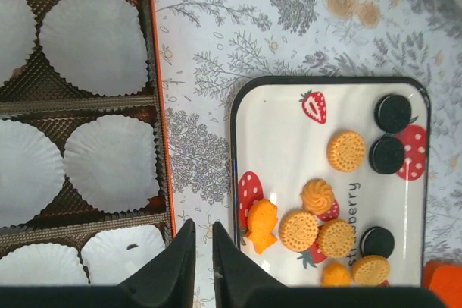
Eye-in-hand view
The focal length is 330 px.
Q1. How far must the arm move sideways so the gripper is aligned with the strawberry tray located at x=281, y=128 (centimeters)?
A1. right: 8.2

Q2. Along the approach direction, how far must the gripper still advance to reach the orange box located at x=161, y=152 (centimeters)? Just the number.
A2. 12.9

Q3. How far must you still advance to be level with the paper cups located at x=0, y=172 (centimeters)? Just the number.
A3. 11.2

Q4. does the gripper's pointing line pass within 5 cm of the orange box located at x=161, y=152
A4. no

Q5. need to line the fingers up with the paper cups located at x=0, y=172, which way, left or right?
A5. left

